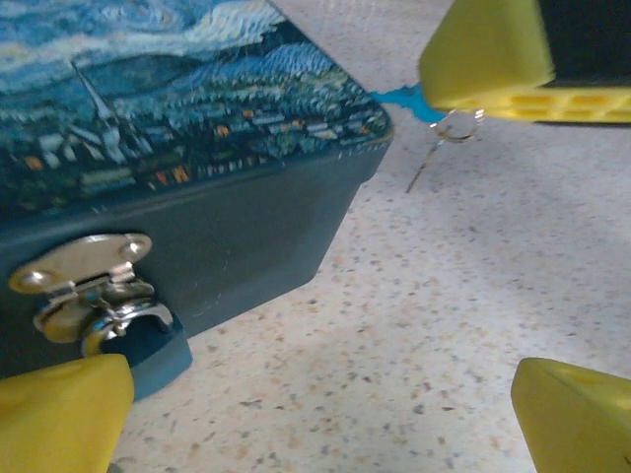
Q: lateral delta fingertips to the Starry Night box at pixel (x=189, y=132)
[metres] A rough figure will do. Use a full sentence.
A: The left/right gap between the gripper fingers and the Starry Night box at pixel (x=189, y=132) measures 0.03 m to the left.
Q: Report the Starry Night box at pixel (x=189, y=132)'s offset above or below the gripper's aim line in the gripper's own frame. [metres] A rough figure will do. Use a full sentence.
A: The gripper's vertical error to the Starry Night box at pixel (x=189, y=132), expressed in its own frame, is 0.05 m up.
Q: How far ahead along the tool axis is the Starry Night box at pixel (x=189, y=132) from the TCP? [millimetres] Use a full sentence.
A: The gripper's remaining advance to be level with the Starry Night box at pixel (x=189, y=132) is 17 mm.
